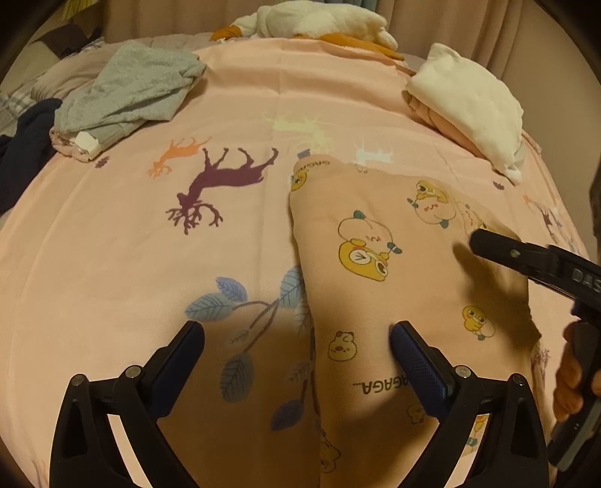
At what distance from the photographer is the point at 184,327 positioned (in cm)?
9.6

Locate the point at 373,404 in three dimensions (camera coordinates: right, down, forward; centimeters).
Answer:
(3.2, 6.2, 8.0)

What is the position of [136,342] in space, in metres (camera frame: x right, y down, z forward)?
(-0.099, 0.052, 0.109)

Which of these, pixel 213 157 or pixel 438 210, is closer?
pixel 438 210

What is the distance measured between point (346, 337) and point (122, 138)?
1.222 feet

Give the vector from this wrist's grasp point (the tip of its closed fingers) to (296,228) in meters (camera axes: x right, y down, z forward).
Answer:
(-0.001, -0.053, 0.019)

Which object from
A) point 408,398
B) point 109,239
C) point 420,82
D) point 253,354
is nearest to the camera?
point 408,398

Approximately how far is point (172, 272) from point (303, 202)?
0.329 feet

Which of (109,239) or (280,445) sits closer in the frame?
(280,445)

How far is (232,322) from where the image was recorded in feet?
0.417

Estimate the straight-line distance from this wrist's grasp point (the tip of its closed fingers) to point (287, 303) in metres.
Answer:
0.012

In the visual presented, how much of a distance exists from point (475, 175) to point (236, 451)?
0.423m

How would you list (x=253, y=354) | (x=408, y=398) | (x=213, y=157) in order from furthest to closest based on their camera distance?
(x=213, y=157) → (x=253, y=354) → (x=408, y=398)

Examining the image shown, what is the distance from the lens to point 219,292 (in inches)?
5.37

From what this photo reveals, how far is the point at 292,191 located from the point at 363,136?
17.2 cm

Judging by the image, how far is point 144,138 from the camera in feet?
0.752

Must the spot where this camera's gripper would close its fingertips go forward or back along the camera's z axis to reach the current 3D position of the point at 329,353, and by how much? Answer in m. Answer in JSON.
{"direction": "back", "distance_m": 0.036}

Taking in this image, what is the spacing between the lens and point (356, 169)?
169 mm

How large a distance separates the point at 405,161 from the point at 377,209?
15.4 cm

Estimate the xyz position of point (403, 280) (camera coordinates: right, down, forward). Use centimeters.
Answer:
(6.3, 1.4, 12.9)

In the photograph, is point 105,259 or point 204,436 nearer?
point 204,436

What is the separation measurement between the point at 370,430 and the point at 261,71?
463 millimetres

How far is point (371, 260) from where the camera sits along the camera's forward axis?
12.2 centimetres

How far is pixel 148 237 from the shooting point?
15.1cm

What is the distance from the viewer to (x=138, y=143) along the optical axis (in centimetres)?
22.2

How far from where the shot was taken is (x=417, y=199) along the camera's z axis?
160mm

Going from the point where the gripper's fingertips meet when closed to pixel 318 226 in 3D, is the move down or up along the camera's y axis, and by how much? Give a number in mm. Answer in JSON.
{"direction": "up", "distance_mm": 53}
